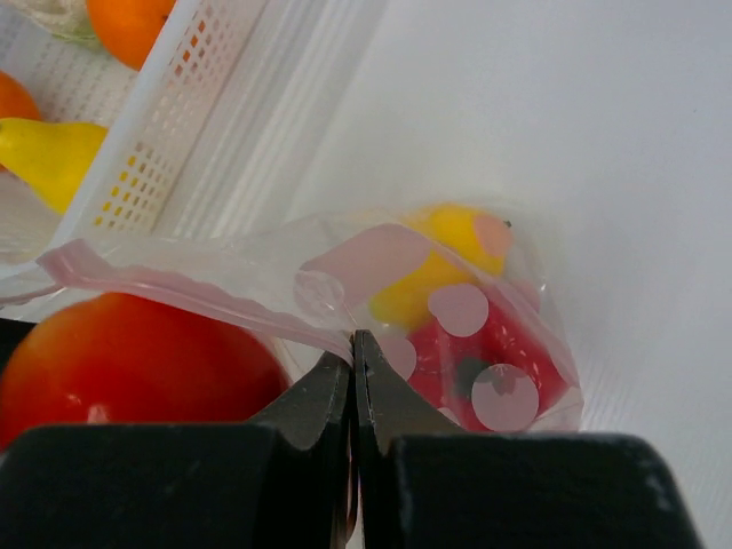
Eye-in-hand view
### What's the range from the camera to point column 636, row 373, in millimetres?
271 mm.

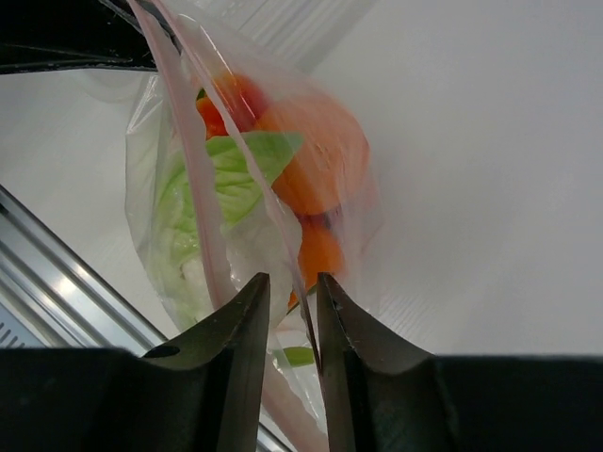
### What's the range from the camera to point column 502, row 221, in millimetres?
375 mm.

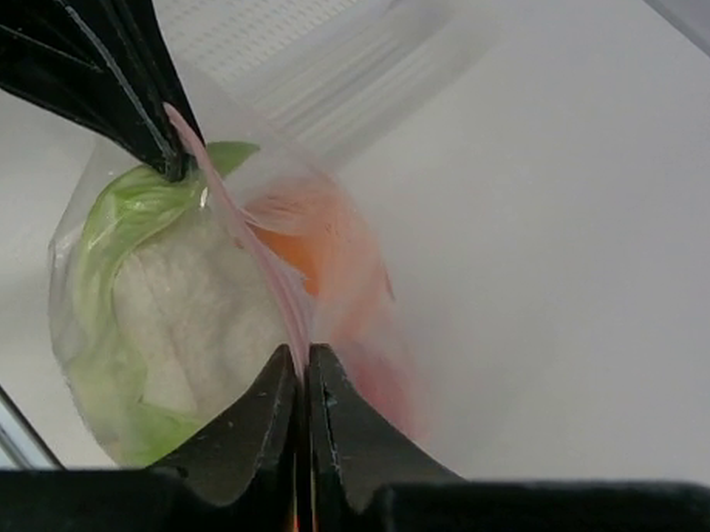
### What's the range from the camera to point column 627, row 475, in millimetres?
481 mm.

